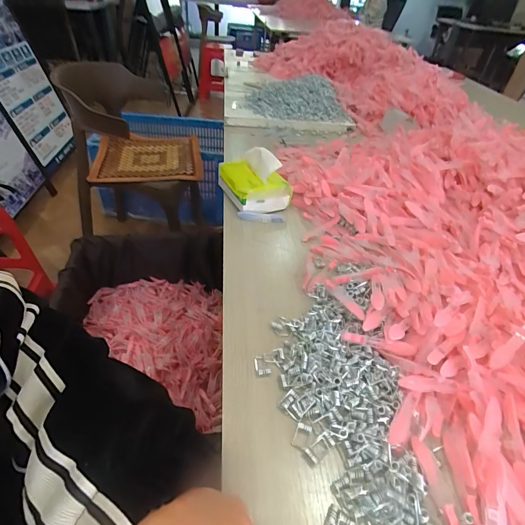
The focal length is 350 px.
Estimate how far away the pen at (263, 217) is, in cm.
58.6
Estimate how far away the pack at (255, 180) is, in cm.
61.6
